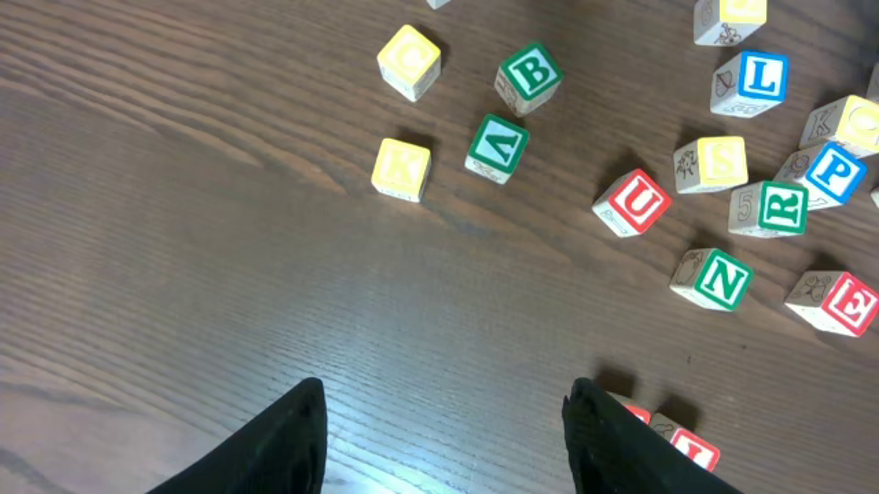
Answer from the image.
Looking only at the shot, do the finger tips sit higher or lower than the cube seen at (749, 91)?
In the shot, the finger tips appear lower than the cube seen at (749, 91).
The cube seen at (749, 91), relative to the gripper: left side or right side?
Aligning the TCP with the cube seen at (749, 91) requires a shift to the right.
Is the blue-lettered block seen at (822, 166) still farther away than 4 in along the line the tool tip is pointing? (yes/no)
Yes
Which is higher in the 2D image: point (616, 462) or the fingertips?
The fingertips are higher in the 2D image.
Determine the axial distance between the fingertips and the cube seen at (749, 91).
The gripper's remaining advance to be level with the cube seen at (749, 91) is 22.1 cm.
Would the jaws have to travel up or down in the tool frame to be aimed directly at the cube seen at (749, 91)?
In gripper coordinates, pointing straight at the cube seen at (749, 91) requires the gripper to move up.
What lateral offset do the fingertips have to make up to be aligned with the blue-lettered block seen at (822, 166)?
The side offset from the fingertips to the blue-lettered block seen at (822, 166) works out to 23.5 cm right.
